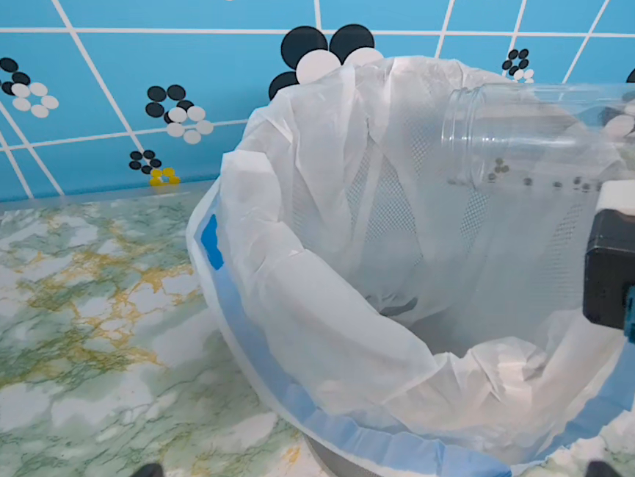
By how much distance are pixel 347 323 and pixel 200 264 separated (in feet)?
0.368

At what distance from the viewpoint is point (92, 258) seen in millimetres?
582

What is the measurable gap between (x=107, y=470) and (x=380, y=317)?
33.8 centimetres

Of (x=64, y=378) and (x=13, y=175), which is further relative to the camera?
(x=13, y=175)

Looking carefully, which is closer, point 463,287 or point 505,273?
point 505,273

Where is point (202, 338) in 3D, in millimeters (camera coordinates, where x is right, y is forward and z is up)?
(-113, 522, -93)

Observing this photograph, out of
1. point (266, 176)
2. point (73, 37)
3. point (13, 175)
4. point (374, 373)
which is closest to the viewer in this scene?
point (374, 373)

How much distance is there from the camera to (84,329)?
529 millimetres

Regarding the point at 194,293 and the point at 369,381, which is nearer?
the point at 369,381

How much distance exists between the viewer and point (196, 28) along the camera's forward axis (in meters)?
0.530

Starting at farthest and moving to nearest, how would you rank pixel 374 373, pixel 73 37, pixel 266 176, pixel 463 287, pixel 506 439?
pixel 73 37 → pixel 463 287 → pixel 266 176 → pixel 506 439 → pixel 374 373

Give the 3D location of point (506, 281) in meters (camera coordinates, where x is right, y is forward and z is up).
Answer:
(0.162, 0.407, -0.033)

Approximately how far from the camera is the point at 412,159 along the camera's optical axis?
0.391 metres

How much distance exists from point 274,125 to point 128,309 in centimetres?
32.2

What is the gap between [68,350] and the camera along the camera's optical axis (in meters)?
0.514

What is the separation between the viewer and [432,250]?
0.459m

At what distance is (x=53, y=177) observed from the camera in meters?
0.641

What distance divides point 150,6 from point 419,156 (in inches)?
12.63

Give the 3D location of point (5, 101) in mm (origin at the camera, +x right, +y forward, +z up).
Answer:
(-333, 559, 140)

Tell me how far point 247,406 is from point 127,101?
0.346m

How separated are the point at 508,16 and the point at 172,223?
1.561 ft

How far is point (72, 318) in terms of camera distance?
53.6 cm

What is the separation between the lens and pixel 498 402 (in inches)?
8.12
